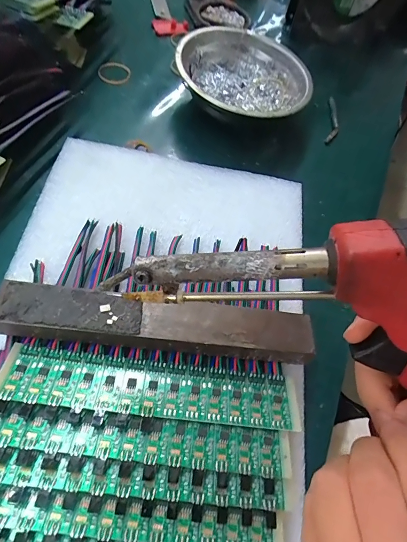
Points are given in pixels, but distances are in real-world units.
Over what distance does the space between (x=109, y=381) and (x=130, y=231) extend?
11.0 centimetres

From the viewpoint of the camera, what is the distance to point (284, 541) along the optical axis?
0.164 metres

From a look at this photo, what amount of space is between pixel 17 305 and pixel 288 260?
5.89 inches

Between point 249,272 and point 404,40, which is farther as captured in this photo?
point 404,40

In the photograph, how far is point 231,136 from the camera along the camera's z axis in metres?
0.319

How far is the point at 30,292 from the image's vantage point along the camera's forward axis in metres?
0.196

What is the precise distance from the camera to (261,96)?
1.148 feet

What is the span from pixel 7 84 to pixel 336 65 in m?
0.404

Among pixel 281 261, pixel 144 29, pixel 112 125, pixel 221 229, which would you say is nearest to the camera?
pixel 281 261

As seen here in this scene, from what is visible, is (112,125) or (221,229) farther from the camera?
(112,125)

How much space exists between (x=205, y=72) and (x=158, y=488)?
363 millimetres

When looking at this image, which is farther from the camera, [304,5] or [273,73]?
[304,5]

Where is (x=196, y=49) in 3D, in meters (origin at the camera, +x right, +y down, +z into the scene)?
(-0.007, -0.219, 0.335)

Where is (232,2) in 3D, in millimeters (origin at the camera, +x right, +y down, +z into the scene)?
(38, -357, 449)

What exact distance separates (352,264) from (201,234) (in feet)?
0.477

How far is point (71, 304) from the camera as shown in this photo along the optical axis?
0.642 feet

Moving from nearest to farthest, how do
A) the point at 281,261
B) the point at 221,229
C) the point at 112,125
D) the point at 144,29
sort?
1. the point at 281,261
2. the point at 221,229
3. the point at 112,125
4. the point at 144,29

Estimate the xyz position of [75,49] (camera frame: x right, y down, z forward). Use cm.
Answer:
(-13.2, -22.9, 35.1)

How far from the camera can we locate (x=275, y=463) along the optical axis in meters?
0.178

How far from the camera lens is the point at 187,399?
18.9 centimetres

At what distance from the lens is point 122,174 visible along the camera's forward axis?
0.893 ft

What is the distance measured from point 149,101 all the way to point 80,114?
0.229 feet

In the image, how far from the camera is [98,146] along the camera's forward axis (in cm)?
28.5
